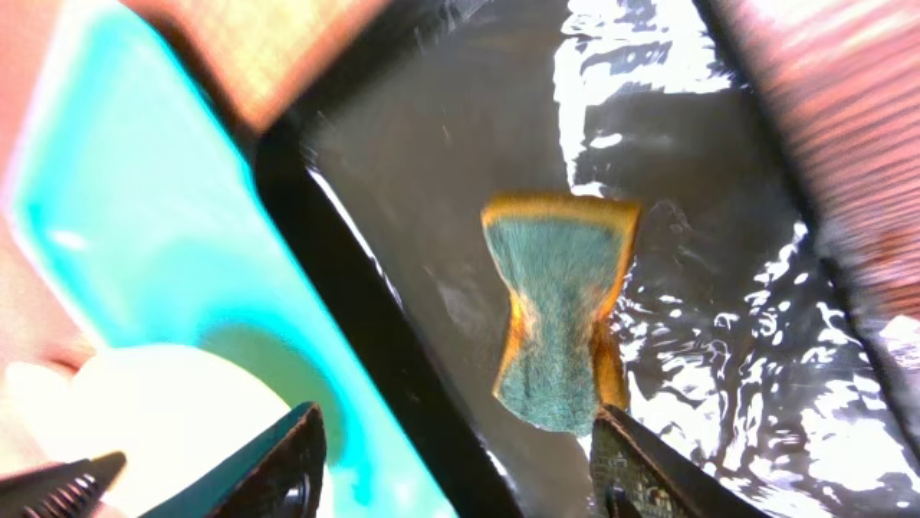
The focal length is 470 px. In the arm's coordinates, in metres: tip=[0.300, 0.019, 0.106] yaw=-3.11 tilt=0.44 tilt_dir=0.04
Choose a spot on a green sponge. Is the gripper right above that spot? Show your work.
Green sponge: pixel (557, 236)
Where the gripper would land: (562, 263)
Gap right in the image: about -0.003 m
Gap up in the image: about 0.010 m
Image right, in the arm's axes = (cos(yaw), sin(yaw)) = (cos(-3.11), sin(-3.11)) = (-1.000, -0.032)
Image up, in the arm's axes = (-sin(yaw), cos(yaw)) = (0.032, -1.000)
Move = gap right * image right + gap up * image up = -0.003 * (-1.000, -0.032) + 0.010 * (0.032, -1.000) = (0.003, -0.010) m
Target = tip + move = (0.300, 0.019) + (0.003, -0.010) = (0.303, 0.009) m
Distance to move = sqrt(0.003^2 + (-0.010)^2) = 0.010 m
Lined up (within 0.02 m)? 0.010 < 0.02, so yes
